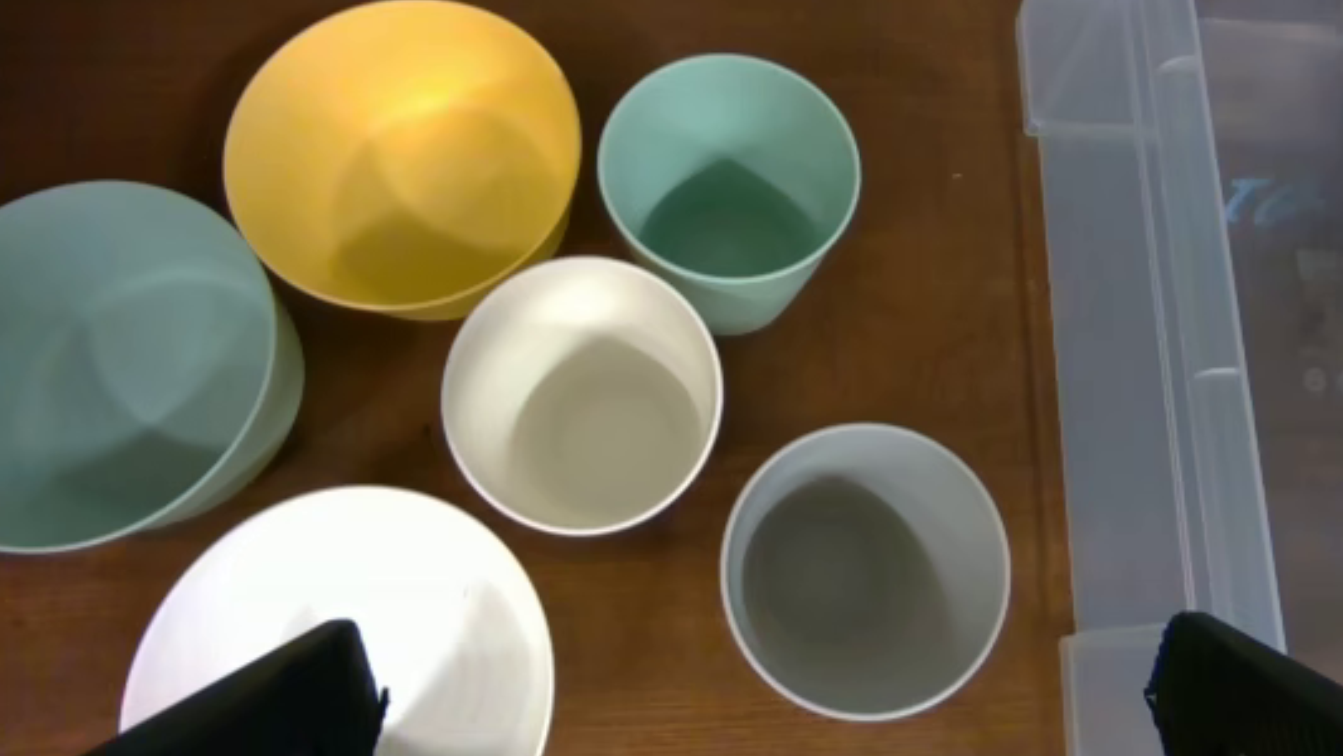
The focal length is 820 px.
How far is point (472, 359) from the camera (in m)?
0.234
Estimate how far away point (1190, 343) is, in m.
0.195
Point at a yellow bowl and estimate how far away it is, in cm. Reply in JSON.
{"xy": [404, 132], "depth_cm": 32.9}
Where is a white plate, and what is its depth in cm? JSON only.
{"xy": [371, 555], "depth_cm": 26.9}
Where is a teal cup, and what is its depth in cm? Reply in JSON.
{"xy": [129, 333], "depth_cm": 29.9}
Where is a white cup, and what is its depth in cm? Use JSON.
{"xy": [583, 366], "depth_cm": 29.4}
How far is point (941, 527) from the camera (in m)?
0.253
